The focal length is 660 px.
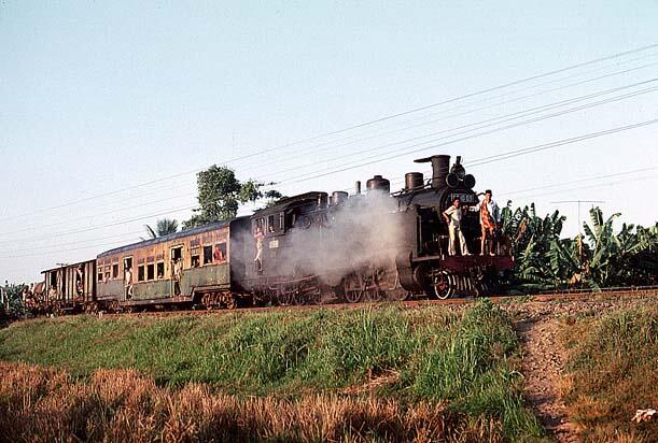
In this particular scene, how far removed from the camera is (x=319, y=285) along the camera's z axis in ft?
67.6

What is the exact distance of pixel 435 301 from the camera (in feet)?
49.1

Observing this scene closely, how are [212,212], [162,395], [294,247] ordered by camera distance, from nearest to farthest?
1. [162,395]
2. [294,247]
3. [212,212]

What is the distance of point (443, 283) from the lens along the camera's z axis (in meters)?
16.8

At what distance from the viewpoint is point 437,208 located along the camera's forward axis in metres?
17.4

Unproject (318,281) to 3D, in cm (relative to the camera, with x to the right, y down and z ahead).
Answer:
(-33, 185, 2055)

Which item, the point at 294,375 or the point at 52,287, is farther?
the point at 52,287

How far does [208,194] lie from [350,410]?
4854 centimetres

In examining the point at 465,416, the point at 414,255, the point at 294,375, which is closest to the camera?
the point at 465,416

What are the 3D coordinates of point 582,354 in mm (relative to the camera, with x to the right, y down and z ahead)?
(3547, 1864, 9320)

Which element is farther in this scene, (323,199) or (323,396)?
(323,199)

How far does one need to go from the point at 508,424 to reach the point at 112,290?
28.9 metres

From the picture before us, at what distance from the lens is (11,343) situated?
2866 cm

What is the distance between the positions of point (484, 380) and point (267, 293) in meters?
13.8

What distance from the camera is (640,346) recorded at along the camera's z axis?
9102 millimetres

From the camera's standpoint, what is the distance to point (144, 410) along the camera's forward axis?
9594mm

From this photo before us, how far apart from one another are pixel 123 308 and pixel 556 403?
2801 cm

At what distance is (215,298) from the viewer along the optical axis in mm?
25375

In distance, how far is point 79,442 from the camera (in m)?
8.20

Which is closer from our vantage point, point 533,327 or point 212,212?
point 533,327

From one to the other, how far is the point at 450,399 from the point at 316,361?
352 centimetres

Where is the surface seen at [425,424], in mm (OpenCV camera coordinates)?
(1232, 2581, 8453)

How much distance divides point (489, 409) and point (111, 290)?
28.6 meters
